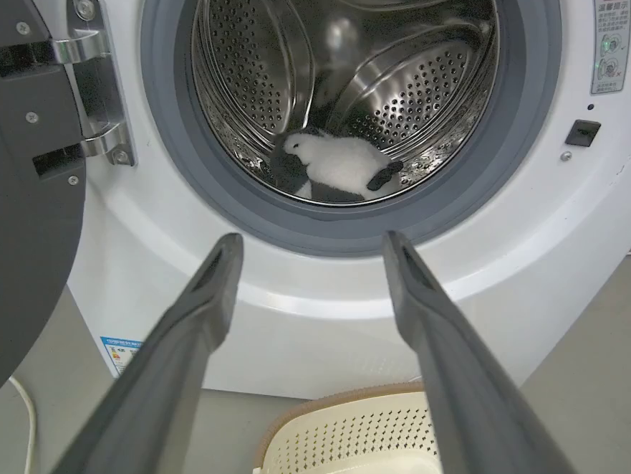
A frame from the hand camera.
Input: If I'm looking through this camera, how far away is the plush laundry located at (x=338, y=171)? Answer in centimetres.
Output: 52 cm
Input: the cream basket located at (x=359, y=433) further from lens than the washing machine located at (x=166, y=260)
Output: yep
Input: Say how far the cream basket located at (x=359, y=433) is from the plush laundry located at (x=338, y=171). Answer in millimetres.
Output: 370 mm
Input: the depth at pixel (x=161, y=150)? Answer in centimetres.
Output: 33 cm
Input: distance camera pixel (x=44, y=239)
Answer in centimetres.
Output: 28 cm
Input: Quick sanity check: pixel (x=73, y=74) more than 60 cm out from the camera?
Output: nope
